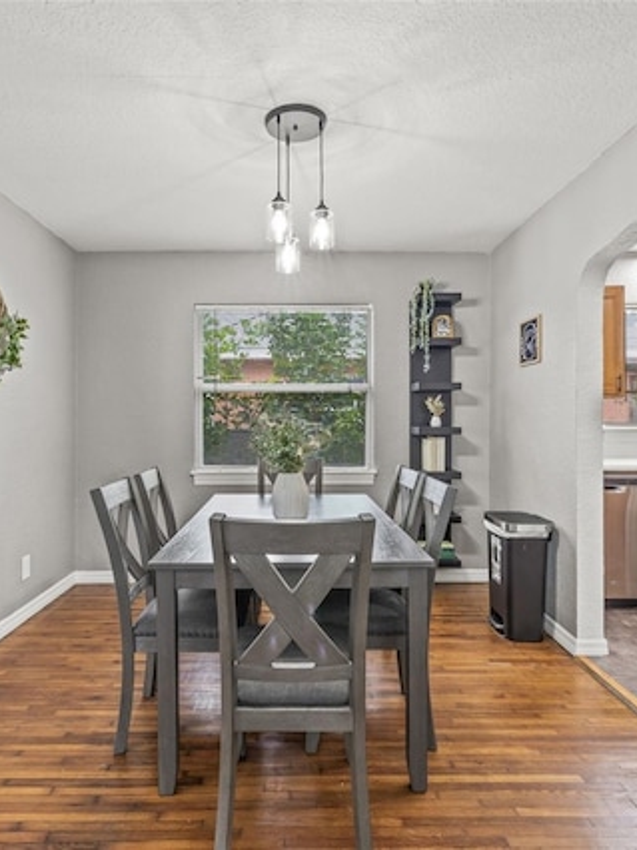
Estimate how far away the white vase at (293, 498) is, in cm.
277.0
